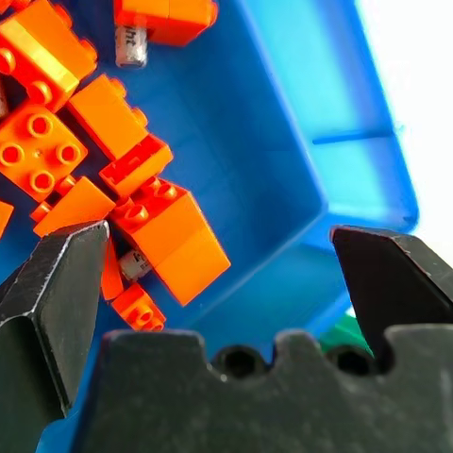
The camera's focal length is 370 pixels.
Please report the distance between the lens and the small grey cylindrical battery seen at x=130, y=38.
15.3 cm
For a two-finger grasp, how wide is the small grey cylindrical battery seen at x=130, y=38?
1.3 cm
